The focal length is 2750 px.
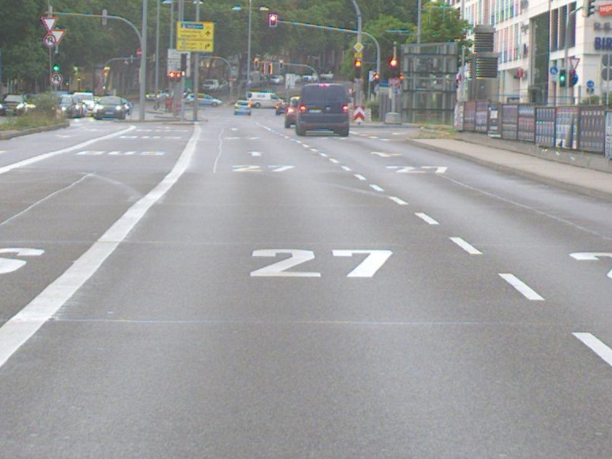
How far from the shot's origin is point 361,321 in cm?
1811

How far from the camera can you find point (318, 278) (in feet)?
73.3

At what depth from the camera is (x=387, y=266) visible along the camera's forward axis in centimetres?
2406

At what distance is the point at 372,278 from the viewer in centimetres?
2243

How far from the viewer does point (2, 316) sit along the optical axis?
18.6 meters

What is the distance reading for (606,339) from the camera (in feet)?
56.2
